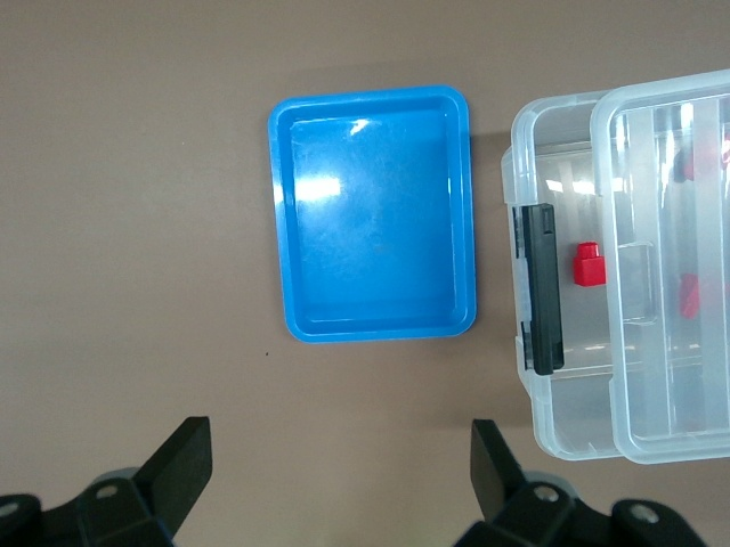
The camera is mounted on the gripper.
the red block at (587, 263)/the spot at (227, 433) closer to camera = The red block at (587, 263)
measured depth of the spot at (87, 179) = 62.8 centimetres
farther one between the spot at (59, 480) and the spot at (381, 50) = The spot at (59, 480)
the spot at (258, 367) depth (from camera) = 65.6 centimetres
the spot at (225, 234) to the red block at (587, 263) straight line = 49.8 centimetres
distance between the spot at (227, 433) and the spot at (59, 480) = 28.7 centimetres
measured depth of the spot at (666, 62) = 57.3 centimetres
